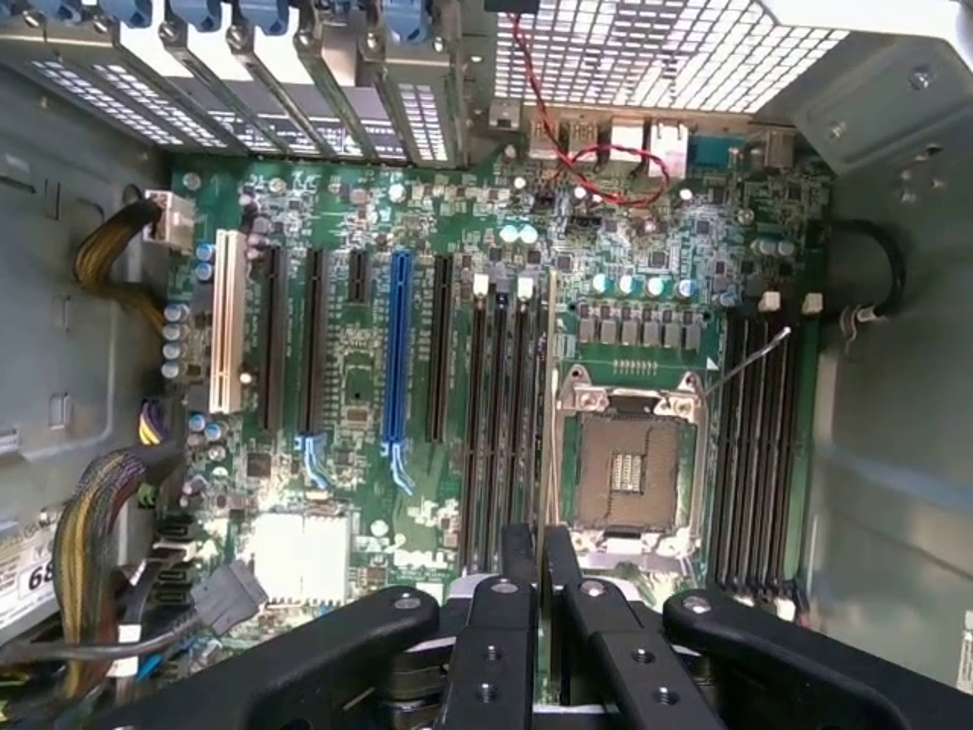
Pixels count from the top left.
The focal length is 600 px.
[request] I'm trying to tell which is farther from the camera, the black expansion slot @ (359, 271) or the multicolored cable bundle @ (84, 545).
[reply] the black expansion slot
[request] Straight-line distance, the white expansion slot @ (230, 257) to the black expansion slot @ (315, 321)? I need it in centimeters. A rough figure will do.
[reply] 5 centimetres
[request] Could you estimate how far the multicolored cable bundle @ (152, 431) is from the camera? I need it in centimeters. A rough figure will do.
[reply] 26 centimetres
